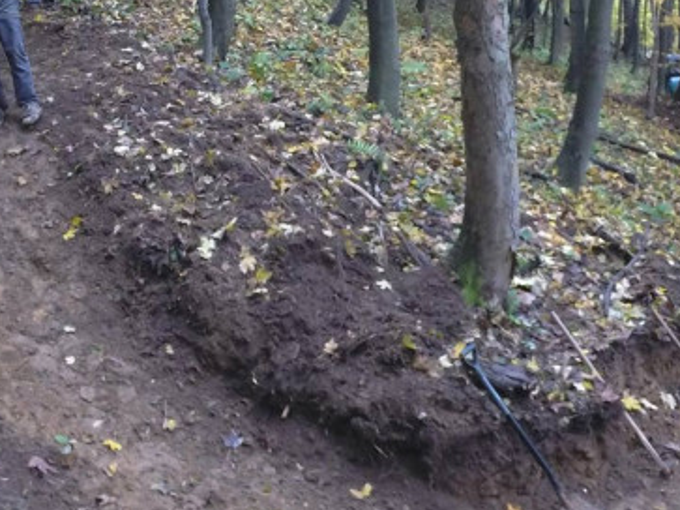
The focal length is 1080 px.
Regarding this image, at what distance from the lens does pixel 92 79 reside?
438 inches

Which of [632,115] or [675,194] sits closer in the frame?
[675,194]

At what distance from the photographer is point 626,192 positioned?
12569mm

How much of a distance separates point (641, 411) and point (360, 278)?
258 cm

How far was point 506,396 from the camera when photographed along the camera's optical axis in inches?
318

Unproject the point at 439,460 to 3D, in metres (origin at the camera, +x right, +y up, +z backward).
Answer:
(0.71, -1.45, -7.68)

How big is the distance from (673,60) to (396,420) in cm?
1680

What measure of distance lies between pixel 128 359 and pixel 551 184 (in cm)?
555

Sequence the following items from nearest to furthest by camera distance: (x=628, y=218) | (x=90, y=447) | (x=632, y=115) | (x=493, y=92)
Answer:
1. (x=90, y=447)
2. (x=493, y=92)
3. (x=628, y=218)
4. (x=632, y=115)

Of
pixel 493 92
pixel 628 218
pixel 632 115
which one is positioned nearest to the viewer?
pixel 493 92

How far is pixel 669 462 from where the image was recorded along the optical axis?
8.58 meters

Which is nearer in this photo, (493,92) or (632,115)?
(493,92)

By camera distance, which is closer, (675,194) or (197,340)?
(197,340)

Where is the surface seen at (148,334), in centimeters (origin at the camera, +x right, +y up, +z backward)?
(-136, -58, -832)

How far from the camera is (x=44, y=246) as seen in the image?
8950mm

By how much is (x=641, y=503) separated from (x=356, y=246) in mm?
3075

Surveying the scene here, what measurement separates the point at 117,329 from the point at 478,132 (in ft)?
10.3

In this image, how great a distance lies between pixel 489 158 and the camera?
8749 mm

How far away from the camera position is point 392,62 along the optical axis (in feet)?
40.8

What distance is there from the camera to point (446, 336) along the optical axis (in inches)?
327

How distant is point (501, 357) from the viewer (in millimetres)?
8358

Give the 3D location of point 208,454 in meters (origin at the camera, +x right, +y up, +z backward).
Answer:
(-0.84, -1.32, -7.46)

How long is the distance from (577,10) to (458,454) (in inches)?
401
